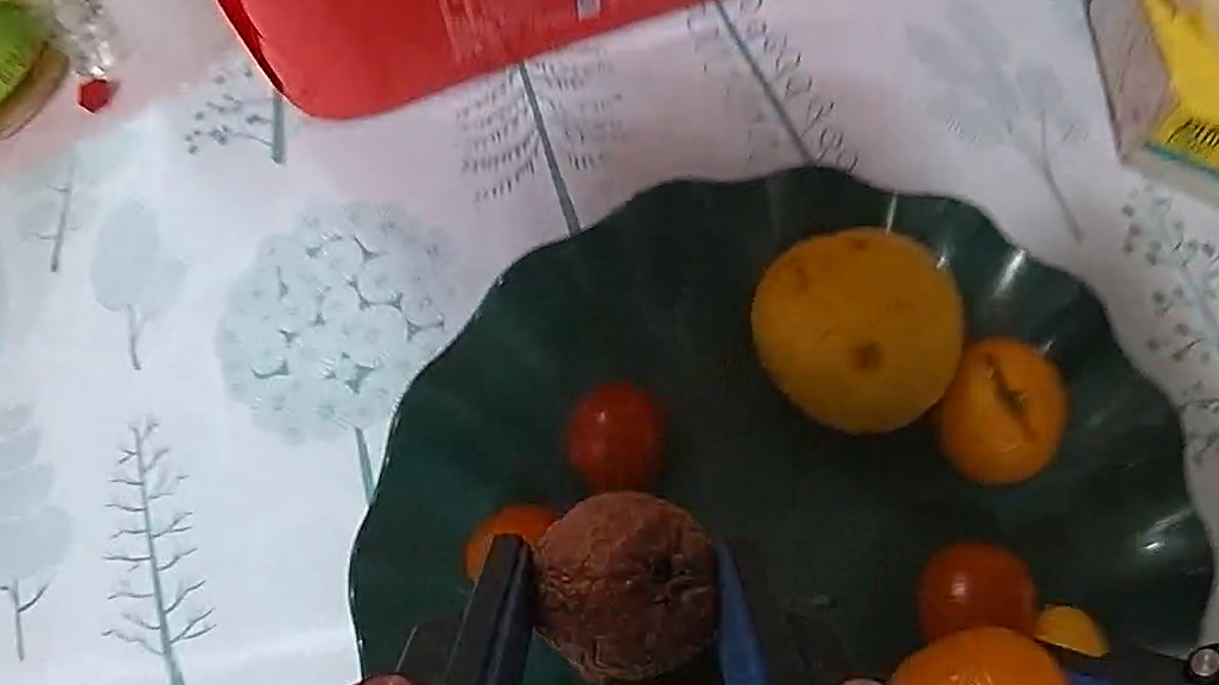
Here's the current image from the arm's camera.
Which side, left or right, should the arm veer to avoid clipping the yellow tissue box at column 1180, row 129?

left

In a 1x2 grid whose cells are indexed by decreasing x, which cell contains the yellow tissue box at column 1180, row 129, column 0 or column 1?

column 0

